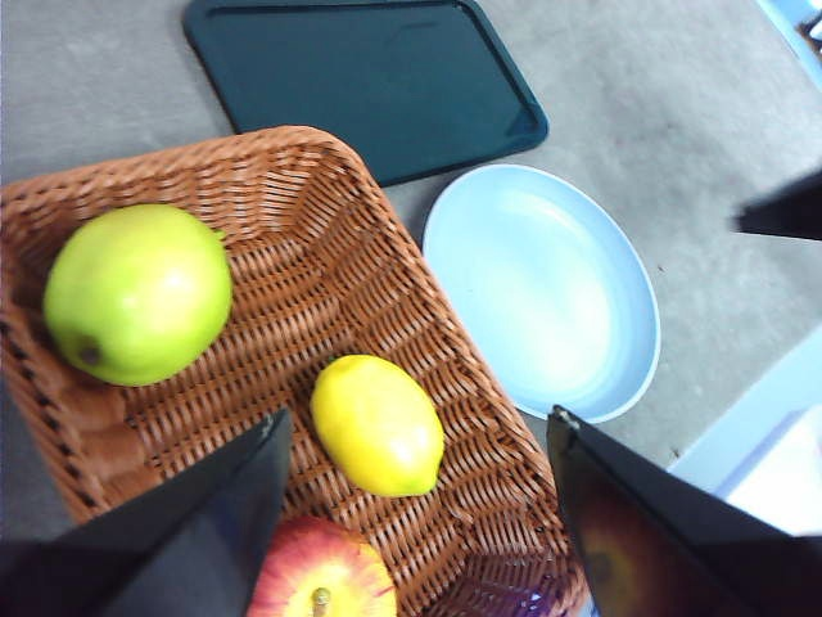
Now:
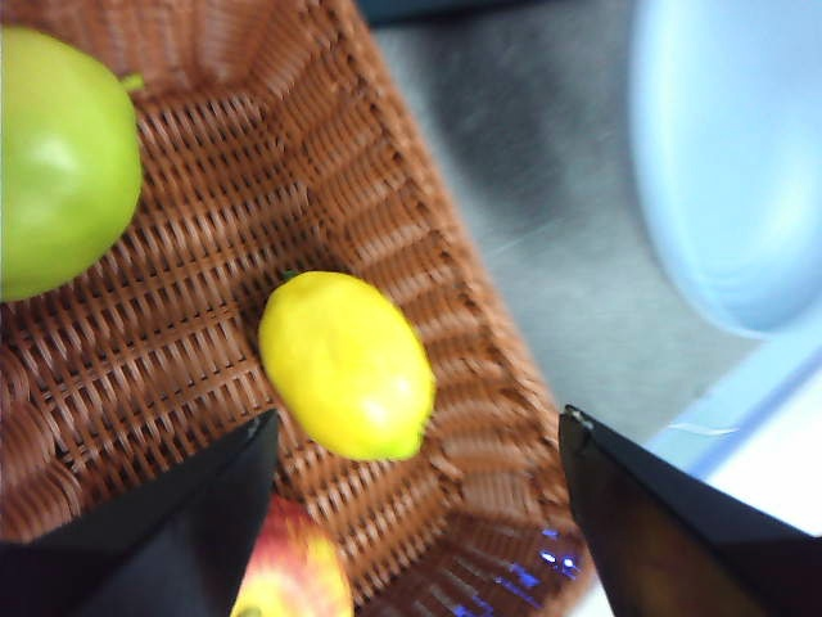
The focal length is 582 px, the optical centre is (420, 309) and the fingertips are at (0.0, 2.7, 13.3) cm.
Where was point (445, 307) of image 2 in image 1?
[450, 379]
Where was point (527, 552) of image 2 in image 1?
[529, 575]
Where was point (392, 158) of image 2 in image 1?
[402, 272]
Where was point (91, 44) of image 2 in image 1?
[193, 212]
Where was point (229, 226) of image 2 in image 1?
[284, 332]
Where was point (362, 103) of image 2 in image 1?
[378, 236]
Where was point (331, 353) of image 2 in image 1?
[366, 411]
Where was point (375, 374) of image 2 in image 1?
[401, 424]
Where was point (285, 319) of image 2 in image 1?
[332, 388]
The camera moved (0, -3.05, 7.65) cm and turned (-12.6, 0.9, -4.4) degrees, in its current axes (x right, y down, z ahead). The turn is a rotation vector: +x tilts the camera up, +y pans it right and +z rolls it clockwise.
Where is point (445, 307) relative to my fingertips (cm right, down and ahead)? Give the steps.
Match in image 1: (450, 379)
Lens distortion: small
Without the rotation = (450, 379) rotated by (12.6, -0.9, 4.4) degrees = (440, 252)
Disparity in y = 252 - 307 = -55 px
Pixels from centre = 252 - 309 = -57 px
Depth = (focal length * move down - pixels from centre * move ahead) / disparity = (582 * (-3.05) - (-57) * 7.65) / (-55) = (-1775.1 - (-436.05)) / (-55) = -1339.05 / (-55) = 24.3 cm
Right of the camera = (x - centre x) * depth / focal length = (445 - 420) * 24.3 / 582 = 1.0 cm
Down from the camera = (y - centre y) * depth / focal length = (307 - 309) * 24.3 / 582 = -0.1 cm
From the fingertips = (right, down, depth) - fingertips = (1.0, -0.1, 24.3) - (0.0, 2.7, 13.3) = (1.0, -2.8, 11.0) cm
Between the fingers? no
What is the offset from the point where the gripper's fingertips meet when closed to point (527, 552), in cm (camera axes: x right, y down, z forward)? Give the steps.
Match in image 1: (529, 575)
Lens distortion: small
Without the rotation = (529, 575) rotated by (12.6, -0.9, 4.4) degrees = (498, 438)
Disparity in y = 438 - 552 = -114 px
Pixels from centre = 438 - 309 = 129 px
Depth = (focal length * move down - pixels from centre * move ahead) / disparity = (582 * (-3.05) - 129 * 7.65) / (-114) = (-1775.1 - 986.85) / (-114) = -2761.95 / (-114) = 24.2 cm
Right of the camera = (x - centre x) * depth / focal length = (527 - 420) * 24.2 / 582 = 4.4 cm
Down from the camera = (y - centre y) * depth / focal length = (552 - 309) * 24.2 / 582 = 10.1 cm
From the fingertips = (right, down, depth) - fingertips = (4.4, 10.1, 24.2) - (0.0, 2.7, 13.3) = (4.4, 7.4, 10.9) cm
Between the fingers? no
